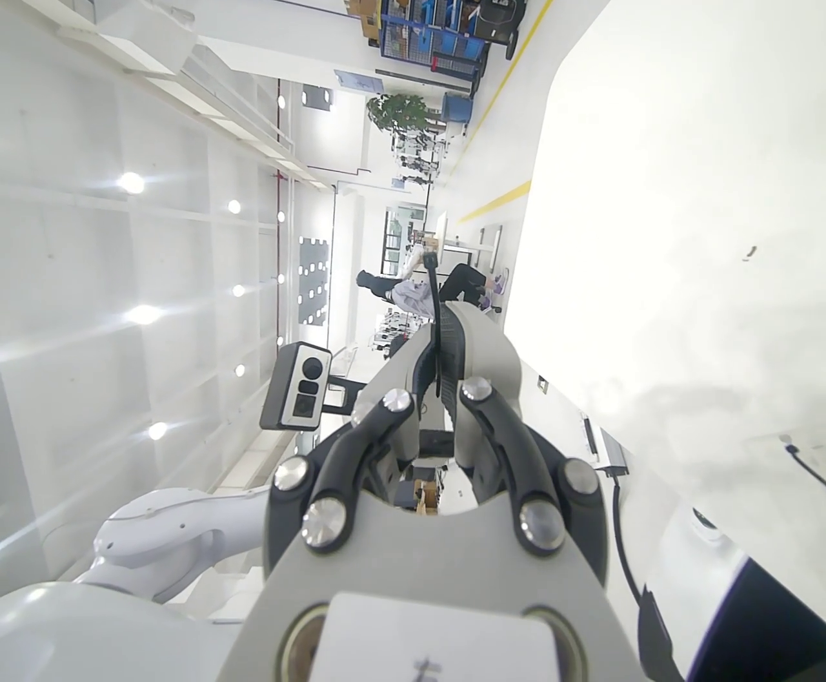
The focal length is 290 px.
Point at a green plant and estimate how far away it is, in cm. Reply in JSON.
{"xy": [391, 112], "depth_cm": 497.2}
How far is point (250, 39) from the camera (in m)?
3.897
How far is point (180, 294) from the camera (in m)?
4.295
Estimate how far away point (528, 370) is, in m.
2.066
